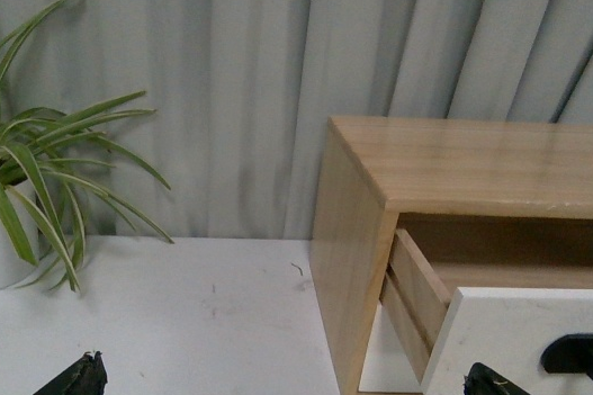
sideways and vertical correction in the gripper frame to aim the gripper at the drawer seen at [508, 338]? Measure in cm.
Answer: right 14.6, then down 9.4
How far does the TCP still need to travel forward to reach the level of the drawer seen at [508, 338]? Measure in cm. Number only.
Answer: 12.1
